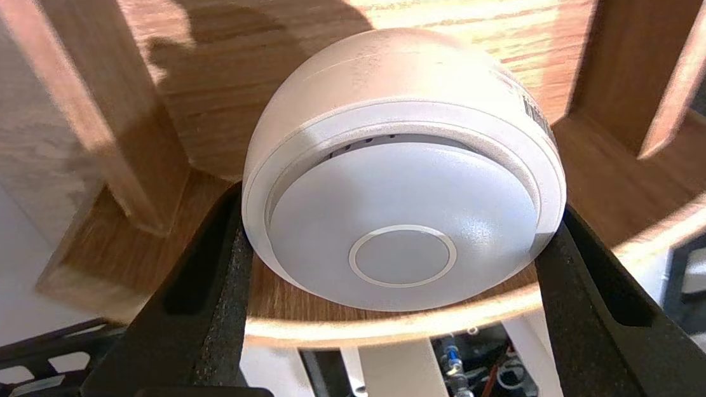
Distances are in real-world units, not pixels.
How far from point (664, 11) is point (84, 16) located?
0.26 metres

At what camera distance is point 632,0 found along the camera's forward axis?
208mm

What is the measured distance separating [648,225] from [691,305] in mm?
256

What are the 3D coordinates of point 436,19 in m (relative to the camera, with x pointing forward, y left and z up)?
(0.225, -0.045, 0.097)

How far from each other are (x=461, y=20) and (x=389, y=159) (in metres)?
0.17

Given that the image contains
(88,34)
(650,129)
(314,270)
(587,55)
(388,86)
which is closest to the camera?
(388,86)

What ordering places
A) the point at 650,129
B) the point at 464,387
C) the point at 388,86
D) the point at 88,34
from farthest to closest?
the point at 464,387 → the point at 650,129 → the point at 88,34 → the point at 388,86

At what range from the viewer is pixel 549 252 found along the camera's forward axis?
10.5cm

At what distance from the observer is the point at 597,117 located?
0.817 ft

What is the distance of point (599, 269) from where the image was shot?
0.09 meters

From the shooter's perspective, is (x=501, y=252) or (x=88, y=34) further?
(x=88, y=34)

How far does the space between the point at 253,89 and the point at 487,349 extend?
0.33 metres

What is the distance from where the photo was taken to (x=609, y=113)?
0.24m

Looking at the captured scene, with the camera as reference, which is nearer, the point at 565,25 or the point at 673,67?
the point at 673,67

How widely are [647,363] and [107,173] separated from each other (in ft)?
0.67

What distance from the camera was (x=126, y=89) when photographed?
19.8 cm

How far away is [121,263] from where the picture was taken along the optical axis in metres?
0.19

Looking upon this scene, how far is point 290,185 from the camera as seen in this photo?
95 mm

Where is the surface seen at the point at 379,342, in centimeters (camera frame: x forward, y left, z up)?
(22.0, -1.4, -7.8)

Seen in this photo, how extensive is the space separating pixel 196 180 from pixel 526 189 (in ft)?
0.70

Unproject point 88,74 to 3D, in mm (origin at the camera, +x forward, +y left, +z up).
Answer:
(168, 107, 50)

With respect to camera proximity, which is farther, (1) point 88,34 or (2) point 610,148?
(2) point 610,148

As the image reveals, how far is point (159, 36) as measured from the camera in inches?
8.47
